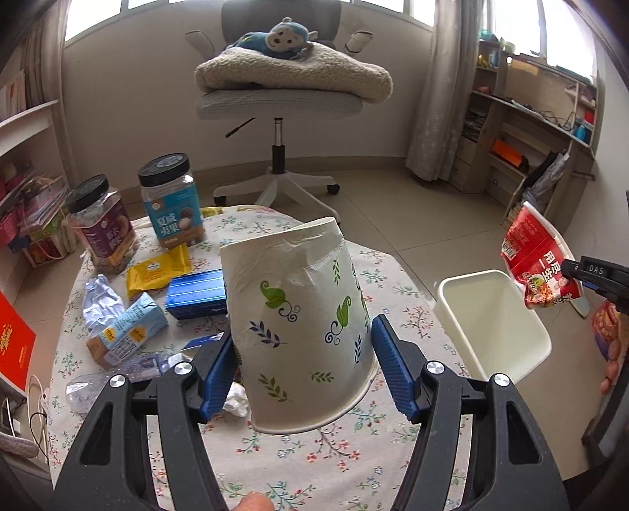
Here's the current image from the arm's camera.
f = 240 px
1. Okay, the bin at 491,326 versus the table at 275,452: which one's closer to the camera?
That's the table.
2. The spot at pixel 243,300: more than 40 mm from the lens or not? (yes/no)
yes
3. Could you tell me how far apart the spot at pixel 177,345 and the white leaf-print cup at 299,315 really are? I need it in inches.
Just about 10.4 in.
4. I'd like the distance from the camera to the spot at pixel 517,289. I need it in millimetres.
362 mm or so.
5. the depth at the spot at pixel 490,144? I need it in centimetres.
Depth: 113.0 cm.
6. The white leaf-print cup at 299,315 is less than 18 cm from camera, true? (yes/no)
yes
